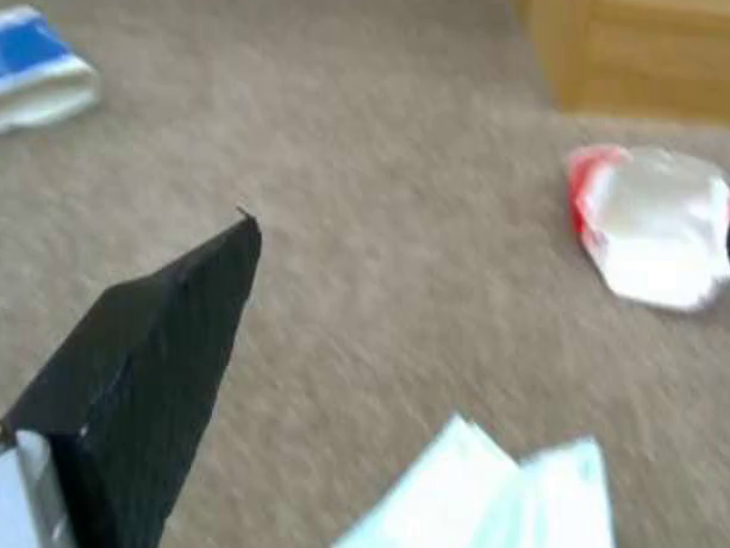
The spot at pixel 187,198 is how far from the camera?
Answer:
It's roughly 46.6 cm from the lens.
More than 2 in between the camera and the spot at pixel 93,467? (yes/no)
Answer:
Yes
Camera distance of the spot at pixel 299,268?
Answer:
That's 42.9 cm.
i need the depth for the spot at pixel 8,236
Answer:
About 43.0 cm.
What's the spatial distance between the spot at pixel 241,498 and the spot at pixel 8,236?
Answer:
The distance is about 23.2 cm.
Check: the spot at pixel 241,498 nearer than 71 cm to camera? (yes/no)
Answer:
Yes
